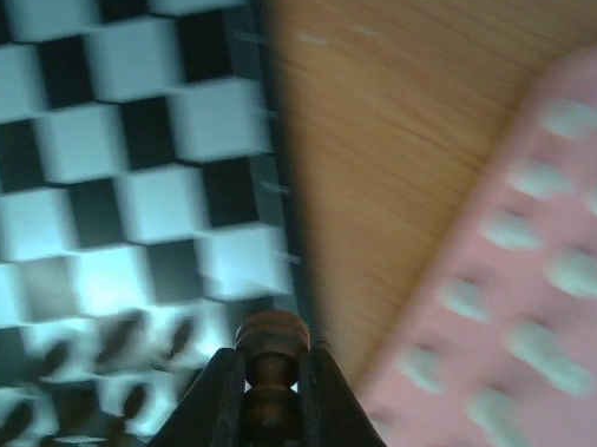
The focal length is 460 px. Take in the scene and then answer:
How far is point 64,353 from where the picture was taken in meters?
0.219

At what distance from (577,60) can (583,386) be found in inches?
6.04

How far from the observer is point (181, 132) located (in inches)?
7.86

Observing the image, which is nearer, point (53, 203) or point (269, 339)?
point (269, 339)

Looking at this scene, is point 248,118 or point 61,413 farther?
point 61,413

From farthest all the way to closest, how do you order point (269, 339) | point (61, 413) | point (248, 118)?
point (61, 413)
point (248, 118)
point (269, 339)

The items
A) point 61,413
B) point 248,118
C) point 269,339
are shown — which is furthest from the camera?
point 61,413

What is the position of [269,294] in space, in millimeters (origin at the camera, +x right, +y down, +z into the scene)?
(-14, 32, 213)

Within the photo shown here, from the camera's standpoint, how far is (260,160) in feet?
0.662

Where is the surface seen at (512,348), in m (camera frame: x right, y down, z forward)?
(0.102, 0.060, 0.229)

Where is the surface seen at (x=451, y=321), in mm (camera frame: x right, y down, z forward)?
(73, 47, 227)

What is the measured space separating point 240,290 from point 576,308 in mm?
159

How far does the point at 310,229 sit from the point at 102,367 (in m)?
0.122

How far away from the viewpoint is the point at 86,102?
0.646ft

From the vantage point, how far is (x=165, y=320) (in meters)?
0.216

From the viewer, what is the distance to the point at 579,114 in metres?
0.207

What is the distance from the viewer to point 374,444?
0.196ft

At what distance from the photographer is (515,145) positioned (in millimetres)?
212

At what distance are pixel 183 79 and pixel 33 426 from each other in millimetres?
188

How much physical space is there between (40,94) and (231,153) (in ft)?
0.294

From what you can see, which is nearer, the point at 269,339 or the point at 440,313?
the point at 269,339

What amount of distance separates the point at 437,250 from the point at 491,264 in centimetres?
2.5

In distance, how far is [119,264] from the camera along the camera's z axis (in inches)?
8.29
